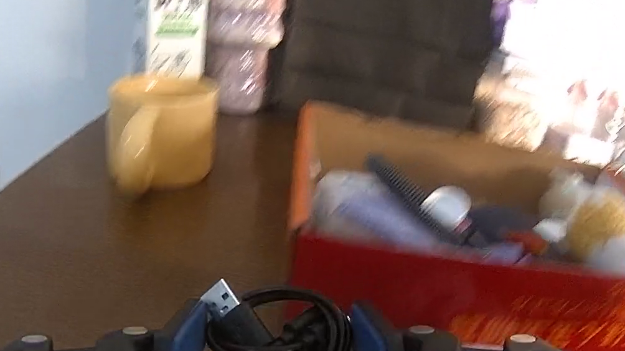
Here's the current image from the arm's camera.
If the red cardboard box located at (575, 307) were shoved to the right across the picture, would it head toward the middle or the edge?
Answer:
the edge
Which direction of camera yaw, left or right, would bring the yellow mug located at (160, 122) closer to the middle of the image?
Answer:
left
